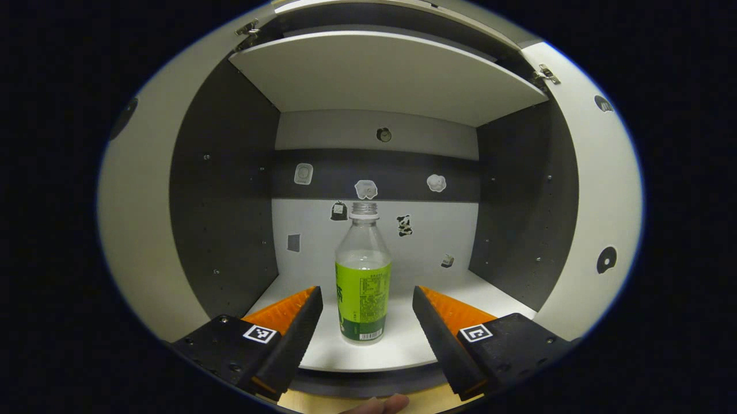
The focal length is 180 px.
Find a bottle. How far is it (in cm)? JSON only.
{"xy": [361, 252], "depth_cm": 17.0}
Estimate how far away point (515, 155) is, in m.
0.26
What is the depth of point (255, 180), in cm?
27.7
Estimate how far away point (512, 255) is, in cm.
26.4
